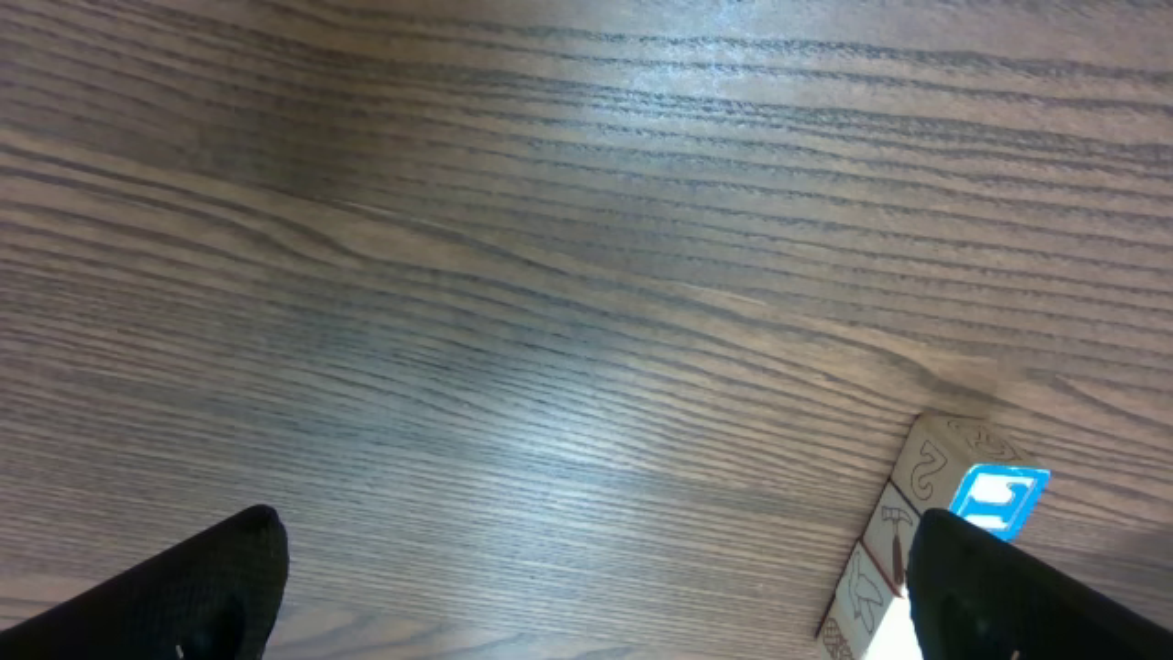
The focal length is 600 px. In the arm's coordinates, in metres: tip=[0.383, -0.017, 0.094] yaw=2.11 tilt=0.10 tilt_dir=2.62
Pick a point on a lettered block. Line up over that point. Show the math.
Lettered block: pixel (963, 470)
Where the gripper would land: (559, 310)
Error right in the image ≈ 0.130 m
Error up in the image ≈ -0.048 m
Image right, in the arm's axes = (cos(yaw), sin(yaw)) = (cos(2.11), sin(2.11)) = (-0.513, 0.858)
Image up, in the arm's axes = (-sin(yaw), cos(yaw)) = (-0.858, -0.513)
Move = error right × image right + error up × image up = 0.130 × (-0.513, 0.858) + (-0.048) × (-0.858, -0.513) = (-0.026, 0.136) m
Target = tip + move = (0.383, -0.017) + (-0.026, 0.136) = (0.357, 0.119) m
Distance to move = √((-0.026)² + 0.136²) = 0.138 m
Lined up already (within 0.02 m)? 0.138 ≥ 0.02, so no
